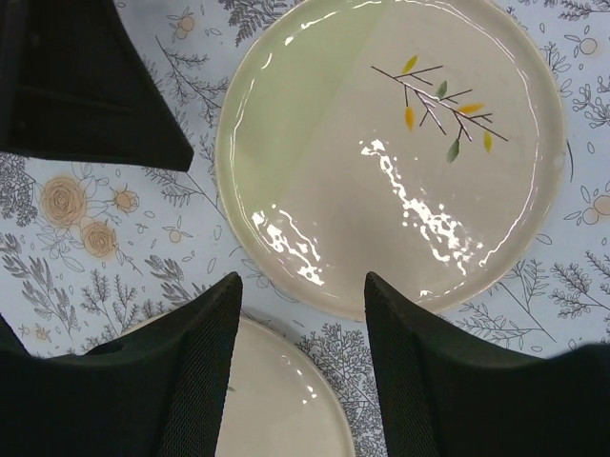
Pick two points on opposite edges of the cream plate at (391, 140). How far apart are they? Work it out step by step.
True span ~ 22.1 cm
Edge pixels: (216, 159), (563, 159)
Span in the image = 563 - 216 = 347 px
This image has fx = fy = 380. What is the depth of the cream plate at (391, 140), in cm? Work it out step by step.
Depth = focal length * true span / span in the image = 380 * 22.1 / 347 = 24.2 cm
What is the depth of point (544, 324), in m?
0.233
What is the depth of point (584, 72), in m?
0.217
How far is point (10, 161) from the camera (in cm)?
29.4
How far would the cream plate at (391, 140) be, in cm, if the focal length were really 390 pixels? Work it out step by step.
Depth = focal length * true span / span in the image = 390 * 22.1 / 347 = 24.8 cm
